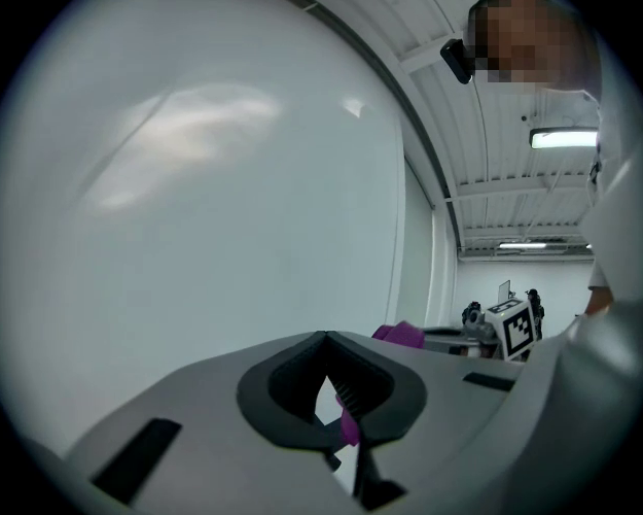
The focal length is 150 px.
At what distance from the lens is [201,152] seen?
19.9cm

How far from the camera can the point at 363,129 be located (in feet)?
1.67

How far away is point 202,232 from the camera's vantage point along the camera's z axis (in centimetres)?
21.2

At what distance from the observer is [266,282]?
0.28m

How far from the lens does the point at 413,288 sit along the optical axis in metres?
1.36

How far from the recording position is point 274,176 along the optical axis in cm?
29.0

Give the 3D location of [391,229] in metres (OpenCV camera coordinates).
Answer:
(0.296, -0.120, 0.618)

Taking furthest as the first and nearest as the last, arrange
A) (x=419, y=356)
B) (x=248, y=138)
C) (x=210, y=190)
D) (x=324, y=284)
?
1. (x=324, y=284)
2. (x=248, y=138)
3. (x=210, y=190)
4. (x=419, y=356)

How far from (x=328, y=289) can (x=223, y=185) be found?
0.32 meters

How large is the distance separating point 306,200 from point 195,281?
0.27 meters

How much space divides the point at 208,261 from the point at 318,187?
0.29m

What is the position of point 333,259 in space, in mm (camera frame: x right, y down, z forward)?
(32, 4, 397)

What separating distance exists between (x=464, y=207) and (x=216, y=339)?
386.6cm

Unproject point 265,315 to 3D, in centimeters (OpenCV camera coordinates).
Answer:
(-10.7, 11.2, 28.0)

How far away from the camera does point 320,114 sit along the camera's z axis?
1.201 ft

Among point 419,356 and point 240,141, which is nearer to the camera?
point 419,356

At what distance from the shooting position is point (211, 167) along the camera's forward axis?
21.3 centimetres

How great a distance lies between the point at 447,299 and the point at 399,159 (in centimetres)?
308.5

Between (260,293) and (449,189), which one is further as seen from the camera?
(449,189)

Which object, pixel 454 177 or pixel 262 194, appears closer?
pixel 262 194

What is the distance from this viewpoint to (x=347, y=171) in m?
0.43

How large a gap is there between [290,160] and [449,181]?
2.36m

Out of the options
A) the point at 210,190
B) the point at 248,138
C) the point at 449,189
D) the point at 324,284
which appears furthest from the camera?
the point at 449,189
